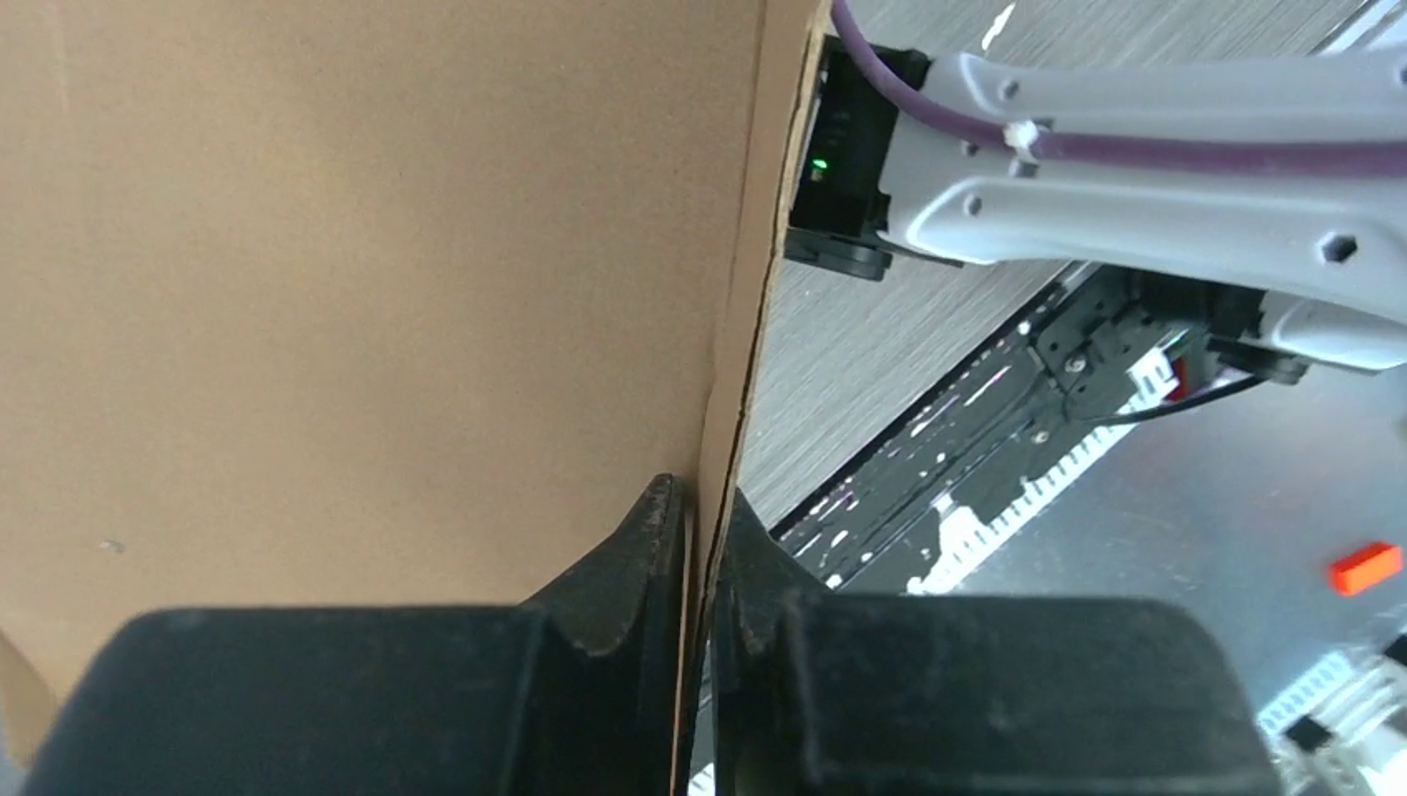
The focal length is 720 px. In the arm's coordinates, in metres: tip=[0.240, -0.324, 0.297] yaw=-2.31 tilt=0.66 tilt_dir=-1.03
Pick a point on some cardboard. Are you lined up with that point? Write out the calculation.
Cardboard: pixel (389, 223)
Going straight down, the gripper lands at: (593, 316)
Gap right in the picture: about -0.056 m
Gap up in the picture: about 0.054 m
Picture right, in the arm's axes = (cos(yaw), sin(yaw)) = (cos(-2.31), sin(-2.31)) = (-0.674, -0.739)
Picture up, in the arm's axes = (-sin(yaw), cos(yaw)) = (0.739, -0.674)
Move = gap right * picture right + gap up * picture up = -0.056 * (-0.674, -0.739) + 0.054 * (0.739, -0.674) = (0.078, 0.005) m
New position = tip + move = (0.240, -0.324) + (0.078, 0.005) = (0.318, -0.319) m
Length of the move = sqrt(0.078^2 + 0.005^2) = 0.078 m
Lined up (within 0.02 m)? 0.078 >= 0.02, so no
